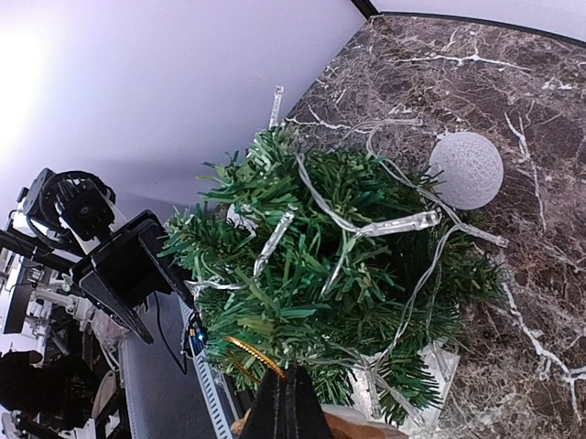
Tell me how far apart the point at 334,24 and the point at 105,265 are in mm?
731

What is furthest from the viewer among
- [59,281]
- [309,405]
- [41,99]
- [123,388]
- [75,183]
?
[59,281]

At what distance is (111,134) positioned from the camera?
605 millimetres

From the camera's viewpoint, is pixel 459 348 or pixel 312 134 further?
pixel 312 134

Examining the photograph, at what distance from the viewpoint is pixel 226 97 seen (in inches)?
26.39

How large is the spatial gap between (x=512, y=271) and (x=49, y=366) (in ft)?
10.344

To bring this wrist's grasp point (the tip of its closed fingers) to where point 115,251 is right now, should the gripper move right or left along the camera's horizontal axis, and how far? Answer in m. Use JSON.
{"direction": "left", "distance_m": 0.147}

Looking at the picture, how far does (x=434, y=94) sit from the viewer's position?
1.387 ft

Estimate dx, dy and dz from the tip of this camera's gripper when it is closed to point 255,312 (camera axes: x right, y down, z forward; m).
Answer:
(-0.013, -0.011, 0.042)

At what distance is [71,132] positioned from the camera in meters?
0.563

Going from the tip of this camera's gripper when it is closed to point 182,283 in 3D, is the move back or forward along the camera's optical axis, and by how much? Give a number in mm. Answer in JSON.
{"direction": "forward", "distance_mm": 146}

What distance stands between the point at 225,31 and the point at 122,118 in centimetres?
29.4

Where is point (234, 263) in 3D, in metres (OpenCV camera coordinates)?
(-0.023, 0.021, 0.145)

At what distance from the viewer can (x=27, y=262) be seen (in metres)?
0.778

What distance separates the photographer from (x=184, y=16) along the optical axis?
0.538 m

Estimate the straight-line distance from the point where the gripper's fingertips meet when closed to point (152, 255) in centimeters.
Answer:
18.9

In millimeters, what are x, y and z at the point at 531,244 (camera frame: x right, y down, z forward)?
(256, 25, 255)

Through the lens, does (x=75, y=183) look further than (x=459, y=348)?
No

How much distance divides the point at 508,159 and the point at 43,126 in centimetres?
83.6

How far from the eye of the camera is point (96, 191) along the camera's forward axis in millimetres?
203

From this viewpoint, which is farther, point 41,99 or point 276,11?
point 276,11

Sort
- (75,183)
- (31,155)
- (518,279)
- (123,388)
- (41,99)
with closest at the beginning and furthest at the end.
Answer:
(75,183) → (518,279) → (41,99) → (31,155) → (123,388)

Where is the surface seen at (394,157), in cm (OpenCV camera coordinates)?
(16.1, -9.2, 43.6)

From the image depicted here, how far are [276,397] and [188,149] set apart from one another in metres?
0.697

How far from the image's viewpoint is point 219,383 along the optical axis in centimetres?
49.0

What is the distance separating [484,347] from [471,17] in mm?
559

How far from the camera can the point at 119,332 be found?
0.859m
